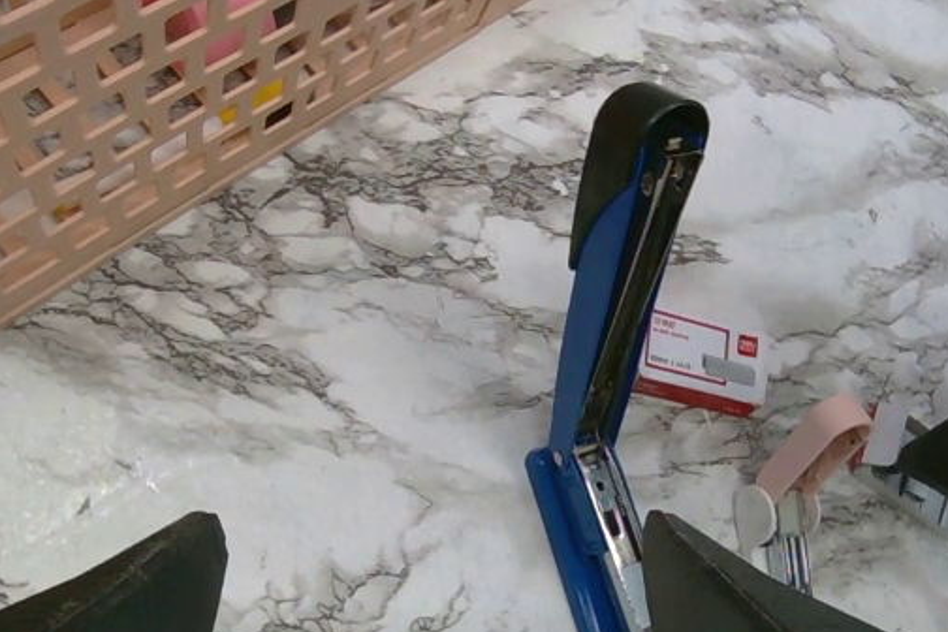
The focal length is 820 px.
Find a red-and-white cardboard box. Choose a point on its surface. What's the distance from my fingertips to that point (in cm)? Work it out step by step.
Where the fingertips would meet: at (430, 530), depth ≈ 14.9 cm
Red-and-white cardboard box: at (704, 360), depth ≈ 36.4 cm
Ahead = object depth − fingertip depth = 36.4 − 14.9 = 21.5 cm
Right of the fingertips ≈ 11.2 cm
Down from the fingertips ≈ -4.9 cm
Distance = √(ahead² + right² + down²) = √(21.5² + 11.2² + (-4.9)²) = 24.7 cm
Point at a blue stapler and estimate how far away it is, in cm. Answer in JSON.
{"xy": [647, 136], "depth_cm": 22.5}
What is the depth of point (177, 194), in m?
0.302
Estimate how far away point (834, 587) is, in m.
0.385
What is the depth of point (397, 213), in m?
0.346
